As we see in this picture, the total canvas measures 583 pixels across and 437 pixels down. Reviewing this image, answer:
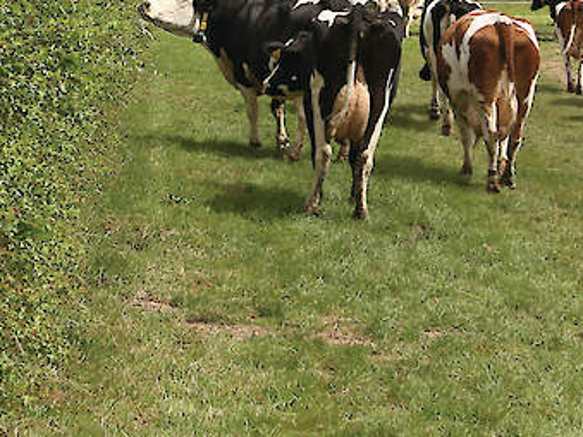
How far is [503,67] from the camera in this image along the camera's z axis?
46.3ft

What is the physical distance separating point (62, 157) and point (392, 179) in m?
6.68

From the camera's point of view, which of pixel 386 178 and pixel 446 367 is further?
pixel 386 178

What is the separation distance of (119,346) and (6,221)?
2699 millimetres

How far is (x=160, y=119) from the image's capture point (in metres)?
17.5

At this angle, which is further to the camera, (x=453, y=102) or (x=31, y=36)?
(x=453, y=102)

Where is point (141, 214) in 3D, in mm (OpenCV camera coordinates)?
(-1417, -47, 11988)

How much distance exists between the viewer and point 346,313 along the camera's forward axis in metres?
9.73

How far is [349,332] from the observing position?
30.7 ft

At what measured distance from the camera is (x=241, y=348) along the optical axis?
29.2 ft

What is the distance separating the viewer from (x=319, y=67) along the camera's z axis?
12.3 metres

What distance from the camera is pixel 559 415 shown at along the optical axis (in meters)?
7.70

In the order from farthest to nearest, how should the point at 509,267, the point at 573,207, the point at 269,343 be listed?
the point at 573,207, the point at 509,267, the point at 269,343

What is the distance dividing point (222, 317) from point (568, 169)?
25.4 ft

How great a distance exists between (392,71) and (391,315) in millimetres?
3488

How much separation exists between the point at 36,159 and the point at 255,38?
8221mm

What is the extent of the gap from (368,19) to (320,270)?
2759 millimetres

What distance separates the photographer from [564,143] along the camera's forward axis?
1823 cm

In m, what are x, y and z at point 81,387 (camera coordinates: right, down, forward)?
(-1.30, 1.06, 7.91)

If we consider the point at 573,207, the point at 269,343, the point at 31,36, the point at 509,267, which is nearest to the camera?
the point at 31,36

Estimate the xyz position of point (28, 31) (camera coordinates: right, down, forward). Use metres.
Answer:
(-1.45, -1.04, 6.96)

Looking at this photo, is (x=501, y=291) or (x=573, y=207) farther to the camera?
(x=573, y=207)

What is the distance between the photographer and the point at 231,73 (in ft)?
52.4
